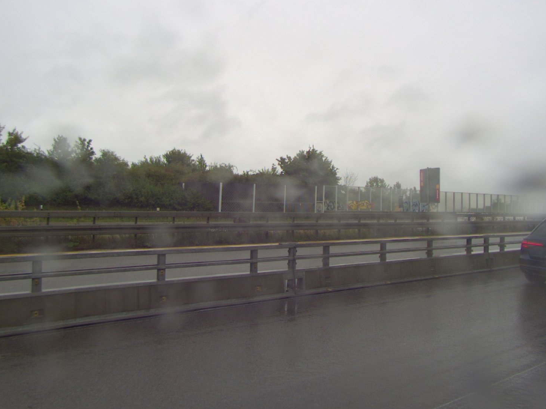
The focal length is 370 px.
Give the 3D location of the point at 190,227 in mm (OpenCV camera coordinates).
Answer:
(-2937, 802, 12907)

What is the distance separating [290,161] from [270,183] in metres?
8.47

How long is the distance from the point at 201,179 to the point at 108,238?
28.1 m

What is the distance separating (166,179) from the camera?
3904 cm

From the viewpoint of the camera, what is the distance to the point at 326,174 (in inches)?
1931

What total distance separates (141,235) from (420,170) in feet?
58.2

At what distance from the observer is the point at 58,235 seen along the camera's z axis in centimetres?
1114

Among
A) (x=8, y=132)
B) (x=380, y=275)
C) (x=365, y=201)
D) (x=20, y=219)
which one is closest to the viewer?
(x=380, y=275)

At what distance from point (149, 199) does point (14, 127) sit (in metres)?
13.8

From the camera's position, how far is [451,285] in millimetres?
9083

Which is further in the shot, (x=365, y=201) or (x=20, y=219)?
(x=365, y=201)

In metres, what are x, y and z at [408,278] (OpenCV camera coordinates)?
(2.74, 1.46, 7.83)

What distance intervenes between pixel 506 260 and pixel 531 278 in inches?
16.9

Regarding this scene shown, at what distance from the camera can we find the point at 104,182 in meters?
34.7

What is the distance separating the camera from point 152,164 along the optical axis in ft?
137

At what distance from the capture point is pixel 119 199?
35.4 metres

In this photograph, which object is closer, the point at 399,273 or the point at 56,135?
the point at 399,273

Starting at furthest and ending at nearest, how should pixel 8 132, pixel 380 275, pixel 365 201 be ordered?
pixel 365 201, pixel 8 132, pixel 380 275

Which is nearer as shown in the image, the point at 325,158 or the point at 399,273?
the point at 399,273

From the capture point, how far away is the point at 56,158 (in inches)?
1324

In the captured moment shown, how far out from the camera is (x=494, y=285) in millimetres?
7015

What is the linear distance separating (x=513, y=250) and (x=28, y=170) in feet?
121

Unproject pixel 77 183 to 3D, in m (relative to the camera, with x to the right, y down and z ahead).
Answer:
(-18.03, -1.87, 32.62)
